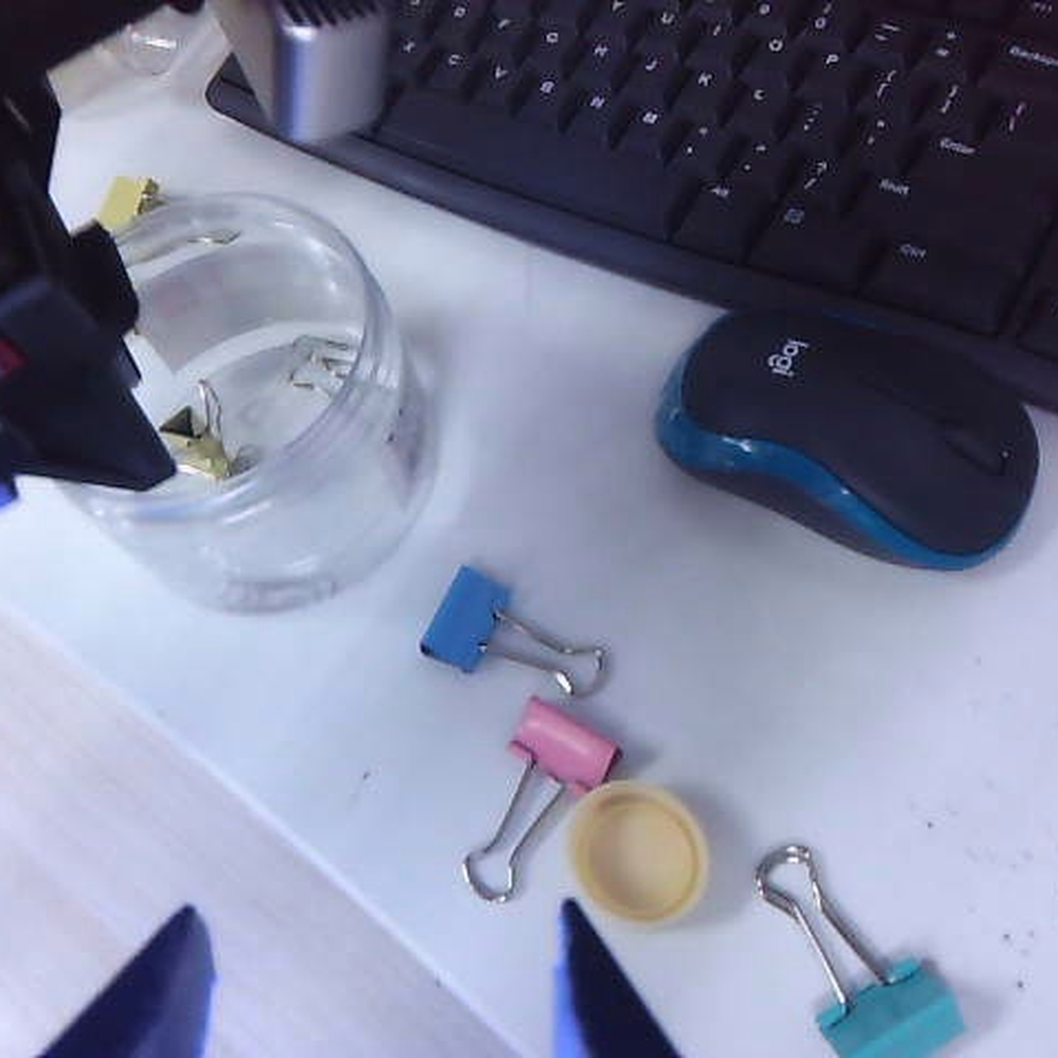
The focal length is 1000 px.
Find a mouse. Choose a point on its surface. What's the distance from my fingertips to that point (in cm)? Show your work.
Where the fingertips would meet: pixel (388, 916), depth ≈ 9.6 cm
Mouse: pixel (849, 433), depth ≈ 24.9 cm
Ahead = object depth - fingertip depth = 24.9 - 9.6 = 15.3 cm
Right of the fingertips ≈ 10.0 cm
Down from the fingertips ≈ -6.0 cm
Straight-line distance = √(ahead² + right² + down²) = √(15.3² + 10.0² + (-6.0)²) = 19.2 cm
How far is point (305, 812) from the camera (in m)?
0.26
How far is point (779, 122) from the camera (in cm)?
31.1
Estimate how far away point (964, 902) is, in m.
0.23
